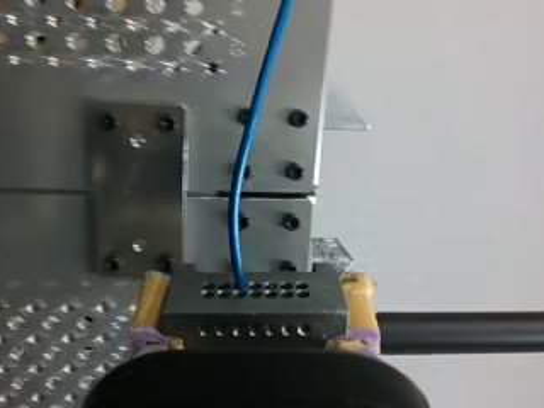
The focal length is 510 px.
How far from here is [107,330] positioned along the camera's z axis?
30.3 centimetres

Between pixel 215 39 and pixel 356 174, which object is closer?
pixel 215 39

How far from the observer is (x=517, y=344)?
37.1 cm

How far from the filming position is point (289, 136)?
11.41 inches

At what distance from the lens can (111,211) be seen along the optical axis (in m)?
0.283

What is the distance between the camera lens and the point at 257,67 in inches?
11.01

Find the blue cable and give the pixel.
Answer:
[243, 162]

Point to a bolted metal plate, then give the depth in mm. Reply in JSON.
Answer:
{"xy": [136, 191], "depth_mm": 281}

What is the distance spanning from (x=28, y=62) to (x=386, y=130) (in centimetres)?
21.4

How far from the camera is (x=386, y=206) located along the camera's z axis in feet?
1.147

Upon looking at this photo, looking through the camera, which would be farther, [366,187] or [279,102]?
[366,187]

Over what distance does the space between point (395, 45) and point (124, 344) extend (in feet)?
0.808

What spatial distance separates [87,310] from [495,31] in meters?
0.301

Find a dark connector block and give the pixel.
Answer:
(255, 301)

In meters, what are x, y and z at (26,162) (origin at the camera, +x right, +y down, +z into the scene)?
(-0.134, -0.023, 0.275)

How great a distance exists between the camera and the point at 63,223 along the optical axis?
285 mm

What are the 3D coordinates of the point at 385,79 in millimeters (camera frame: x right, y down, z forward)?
(70, -78, 325)

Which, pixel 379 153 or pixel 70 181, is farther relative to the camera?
pixel 379 153

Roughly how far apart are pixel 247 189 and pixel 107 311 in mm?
111

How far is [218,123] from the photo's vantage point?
28.4 cm
